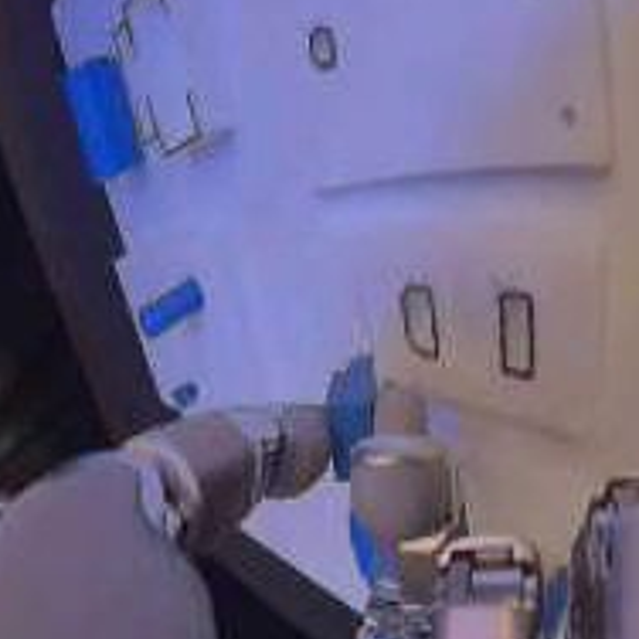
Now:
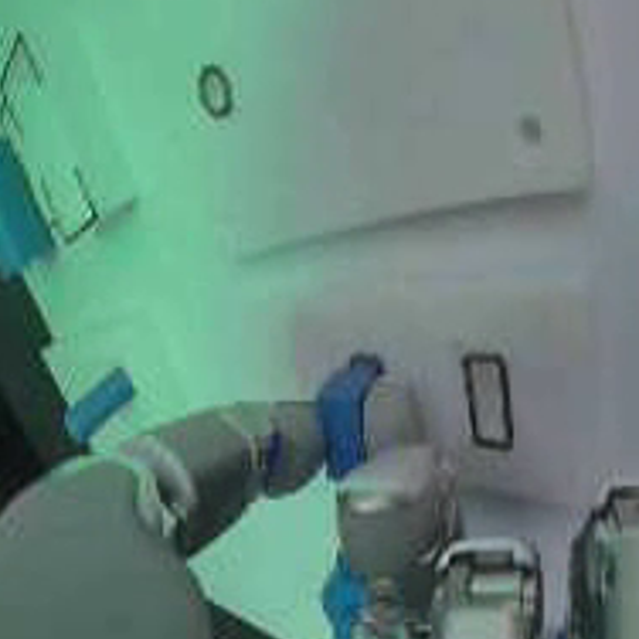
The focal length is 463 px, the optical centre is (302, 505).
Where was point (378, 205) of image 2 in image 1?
[444, 160]
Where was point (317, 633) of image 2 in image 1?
[344, 566]
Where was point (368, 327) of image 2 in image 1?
[423, 259]
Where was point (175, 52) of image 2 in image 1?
[291, 10]
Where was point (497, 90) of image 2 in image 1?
[544, 83]
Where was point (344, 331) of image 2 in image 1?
[402, 261]
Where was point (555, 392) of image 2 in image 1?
[571, 334]
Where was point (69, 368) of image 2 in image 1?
[143, 275]
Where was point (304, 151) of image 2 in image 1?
[389, 108]
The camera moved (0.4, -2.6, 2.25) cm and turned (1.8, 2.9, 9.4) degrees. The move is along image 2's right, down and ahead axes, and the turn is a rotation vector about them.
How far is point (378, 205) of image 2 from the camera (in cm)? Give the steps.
Match in image 1: (444, 160)
Lens distortion: too large to triangulate
Depth ≈ 9.9 cm
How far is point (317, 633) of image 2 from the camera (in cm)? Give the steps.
Match in image 1: (344, 566)
Lens distortion: too large to triangulate
Depth ≈ 28.9 cm
